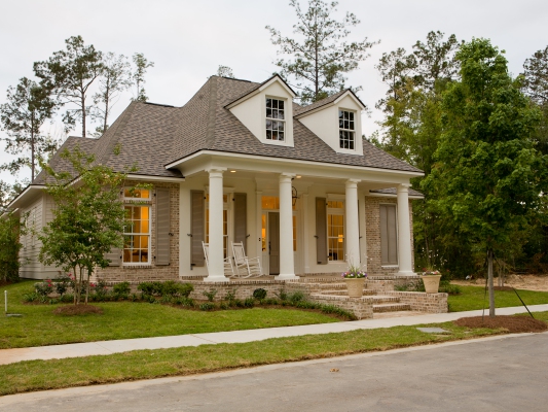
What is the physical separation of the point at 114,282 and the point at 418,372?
32.7 feet

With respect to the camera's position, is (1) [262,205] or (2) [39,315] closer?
(2) [39,315]

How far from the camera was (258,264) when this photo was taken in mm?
16243

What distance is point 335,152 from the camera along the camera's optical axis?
17178mm

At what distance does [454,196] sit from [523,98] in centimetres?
255

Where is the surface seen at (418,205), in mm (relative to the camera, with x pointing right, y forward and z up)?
(8218, 29214, 30)

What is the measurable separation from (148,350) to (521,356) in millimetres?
5653

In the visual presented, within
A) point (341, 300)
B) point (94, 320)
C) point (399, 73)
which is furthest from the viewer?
point (399, 73)

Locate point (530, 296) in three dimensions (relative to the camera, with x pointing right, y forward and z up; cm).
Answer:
(885, 1790, -311)

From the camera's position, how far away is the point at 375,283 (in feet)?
52.2

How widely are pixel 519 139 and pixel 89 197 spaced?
9426 millimetres

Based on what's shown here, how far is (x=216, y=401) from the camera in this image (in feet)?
17.1

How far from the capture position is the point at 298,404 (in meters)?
5.09

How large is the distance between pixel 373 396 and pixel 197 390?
75.4 inches

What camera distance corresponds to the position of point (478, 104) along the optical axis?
11184 millimetres

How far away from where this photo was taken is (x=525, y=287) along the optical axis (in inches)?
904

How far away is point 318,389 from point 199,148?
9452mm

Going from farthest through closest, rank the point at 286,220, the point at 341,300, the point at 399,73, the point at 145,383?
the point at 399,73 → the point at 286,220 → the point at 341,300 → the point at 145,383

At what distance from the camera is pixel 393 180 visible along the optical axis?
1788 centimetres

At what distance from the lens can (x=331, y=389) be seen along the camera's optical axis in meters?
5.68

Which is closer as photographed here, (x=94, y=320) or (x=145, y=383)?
(x=145, y=383)

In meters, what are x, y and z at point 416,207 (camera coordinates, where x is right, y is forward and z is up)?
(8.15, 29.40, -0.09)

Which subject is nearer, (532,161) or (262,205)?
(532,161)
